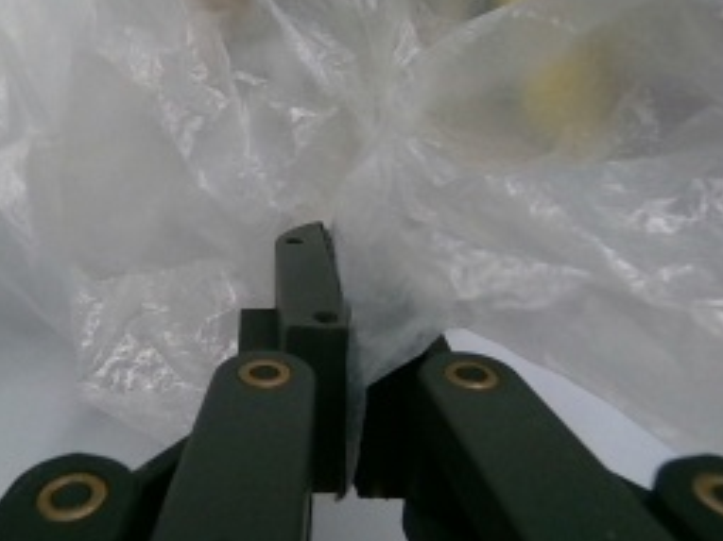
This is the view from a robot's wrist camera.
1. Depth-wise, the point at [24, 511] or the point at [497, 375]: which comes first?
The point at [24, 511]
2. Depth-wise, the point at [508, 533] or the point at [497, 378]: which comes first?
The point at [508, 533]
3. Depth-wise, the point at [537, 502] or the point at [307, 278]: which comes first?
The point at [537, 502]
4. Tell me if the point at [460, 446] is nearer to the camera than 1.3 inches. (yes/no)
No
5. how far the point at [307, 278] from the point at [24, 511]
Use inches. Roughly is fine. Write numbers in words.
Two inches
